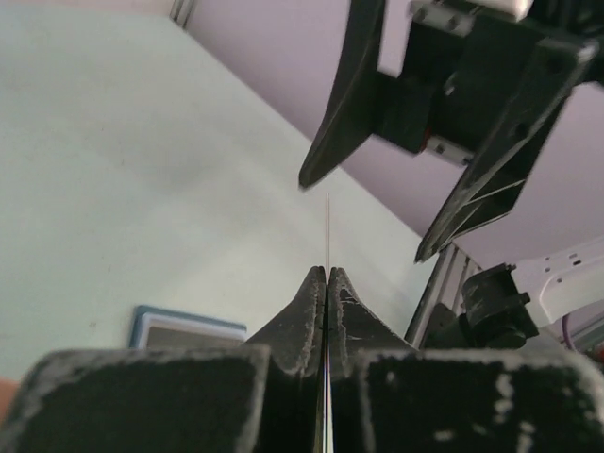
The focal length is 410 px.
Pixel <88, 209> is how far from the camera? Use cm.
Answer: 41.5 centimetres
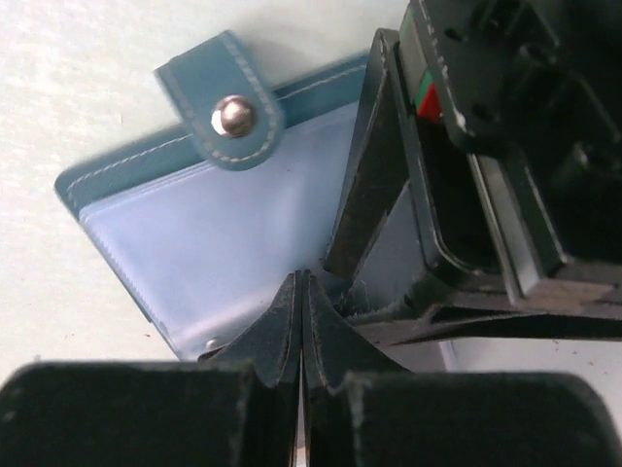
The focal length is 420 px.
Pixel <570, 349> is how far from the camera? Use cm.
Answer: 20.4 centimetres
